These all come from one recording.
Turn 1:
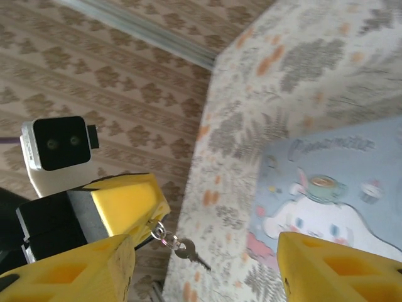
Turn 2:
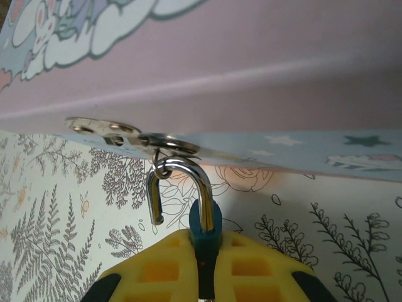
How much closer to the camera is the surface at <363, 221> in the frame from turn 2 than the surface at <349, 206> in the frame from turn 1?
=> 0.101 meters
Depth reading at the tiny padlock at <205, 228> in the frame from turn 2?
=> around 0.078 meters
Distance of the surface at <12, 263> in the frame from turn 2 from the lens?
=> around 0.219 meters
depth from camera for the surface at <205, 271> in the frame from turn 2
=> around 0.077 meters
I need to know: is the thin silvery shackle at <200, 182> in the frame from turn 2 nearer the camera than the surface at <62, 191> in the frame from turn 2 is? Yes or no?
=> yes
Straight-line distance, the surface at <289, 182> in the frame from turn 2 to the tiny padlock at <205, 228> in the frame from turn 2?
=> around 0.037 meters
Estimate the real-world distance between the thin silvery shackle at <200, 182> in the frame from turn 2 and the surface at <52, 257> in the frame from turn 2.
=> around 0.165 meters
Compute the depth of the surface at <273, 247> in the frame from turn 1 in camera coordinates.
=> around 0.233 meters
